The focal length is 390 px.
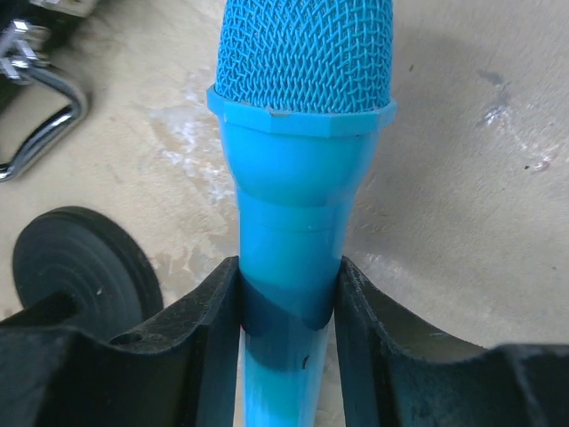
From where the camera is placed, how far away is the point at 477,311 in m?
0.168

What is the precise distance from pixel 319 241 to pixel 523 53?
0.342ft

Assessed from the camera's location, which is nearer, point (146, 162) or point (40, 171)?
point (146, 162)

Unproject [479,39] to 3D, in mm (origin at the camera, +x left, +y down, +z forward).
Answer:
(-72, -64, 140)

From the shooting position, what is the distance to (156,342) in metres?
0.072

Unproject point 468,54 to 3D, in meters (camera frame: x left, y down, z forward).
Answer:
(-0.069, -0.059, 0.143)

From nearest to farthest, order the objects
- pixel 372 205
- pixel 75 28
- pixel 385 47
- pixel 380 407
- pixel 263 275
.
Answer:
pixel 380 407 → pixel 385 47 → pixel 263 275 → pixel 372 205 → pixel 75 28

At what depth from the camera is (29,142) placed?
0.219 m

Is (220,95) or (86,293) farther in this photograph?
(86,293)

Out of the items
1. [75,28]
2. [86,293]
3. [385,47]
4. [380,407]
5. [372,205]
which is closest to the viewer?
[380,407]

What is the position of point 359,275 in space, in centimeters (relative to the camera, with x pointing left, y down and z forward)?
(-2.2, 1.8, 11.4)

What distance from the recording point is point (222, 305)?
0.317 ft

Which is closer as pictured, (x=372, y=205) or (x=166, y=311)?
(x=166, y=311)

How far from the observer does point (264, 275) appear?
11.5 cm

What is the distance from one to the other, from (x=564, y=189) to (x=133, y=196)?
205 millimetres

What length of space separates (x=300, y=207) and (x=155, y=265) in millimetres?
153

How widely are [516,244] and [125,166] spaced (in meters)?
0.196

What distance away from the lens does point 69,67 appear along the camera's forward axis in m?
0.209

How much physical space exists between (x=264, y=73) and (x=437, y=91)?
92mm

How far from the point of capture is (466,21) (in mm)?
140

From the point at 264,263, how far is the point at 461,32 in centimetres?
11.3

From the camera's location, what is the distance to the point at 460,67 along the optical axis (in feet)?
0.476

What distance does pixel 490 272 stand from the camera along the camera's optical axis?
16.2 cm
